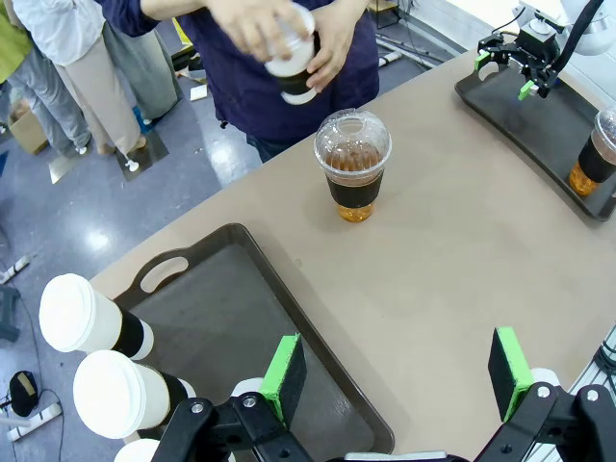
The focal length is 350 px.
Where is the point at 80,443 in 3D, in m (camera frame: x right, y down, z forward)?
(-1.039, 0.947, 1.144)

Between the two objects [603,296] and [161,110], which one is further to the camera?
[161,110]

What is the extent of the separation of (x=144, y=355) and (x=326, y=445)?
280mm

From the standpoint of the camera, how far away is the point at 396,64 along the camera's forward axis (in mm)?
2032

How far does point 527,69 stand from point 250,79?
0.500m

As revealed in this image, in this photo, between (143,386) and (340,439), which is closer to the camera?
(143,386)

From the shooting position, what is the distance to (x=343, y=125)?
378 millimetres

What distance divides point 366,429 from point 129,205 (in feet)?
5.520

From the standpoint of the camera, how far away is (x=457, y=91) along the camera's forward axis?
0.583 metres

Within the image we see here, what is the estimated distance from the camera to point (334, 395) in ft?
1.340

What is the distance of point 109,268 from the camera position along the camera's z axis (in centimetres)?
52.7

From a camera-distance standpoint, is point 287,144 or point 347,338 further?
point 287,144

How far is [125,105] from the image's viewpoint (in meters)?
1.555

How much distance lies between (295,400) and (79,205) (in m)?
2.094

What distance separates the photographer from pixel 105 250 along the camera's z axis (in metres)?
1.564

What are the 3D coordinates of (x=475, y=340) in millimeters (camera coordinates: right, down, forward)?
(228, 141, 421)

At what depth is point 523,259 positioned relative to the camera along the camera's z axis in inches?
18.09

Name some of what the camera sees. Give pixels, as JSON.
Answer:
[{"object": "wrists", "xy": [350, 6]}]
